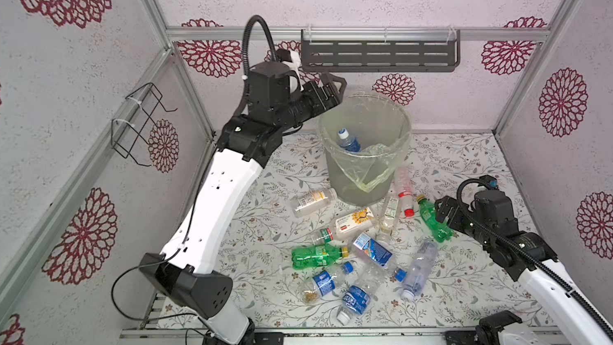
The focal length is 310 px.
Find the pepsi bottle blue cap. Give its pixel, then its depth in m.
(322, 283), 0.805 m
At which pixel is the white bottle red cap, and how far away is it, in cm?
(403, 174), 103.9 cm
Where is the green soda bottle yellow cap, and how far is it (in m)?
(323, 254), 0.853 m
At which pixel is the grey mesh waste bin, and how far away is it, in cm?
(340, 188), 100.1 cm
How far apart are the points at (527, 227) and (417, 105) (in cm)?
56.8
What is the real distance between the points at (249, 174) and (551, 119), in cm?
97.7
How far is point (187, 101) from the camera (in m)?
1.109
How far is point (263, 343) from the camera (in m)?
0.755
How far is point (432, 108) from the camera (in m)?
1.213
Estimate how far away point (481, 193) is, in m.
0.618
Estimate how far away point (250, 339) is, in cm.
67.3
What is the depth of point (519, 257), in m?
0.520
